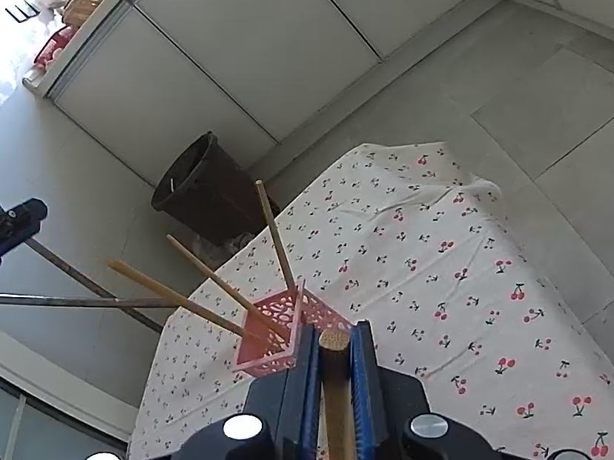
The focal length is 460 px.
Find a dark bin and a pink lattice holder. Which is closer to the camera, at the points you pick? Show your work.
Dark bin: pixel (205, 190), depth ~ 112.4 cm
Pink lattice holder: pixel (251, 354), depth ~ 40.7 cm
Depths: 40.7 < 112.4
Closer: pink lattice holder
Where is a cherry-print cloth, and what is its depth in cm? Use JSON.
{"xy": [400, 237], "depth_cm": 51.0}
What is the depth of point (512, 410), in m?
0.306
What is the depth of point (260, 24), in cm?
115.8
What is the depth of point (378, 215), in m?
0.546
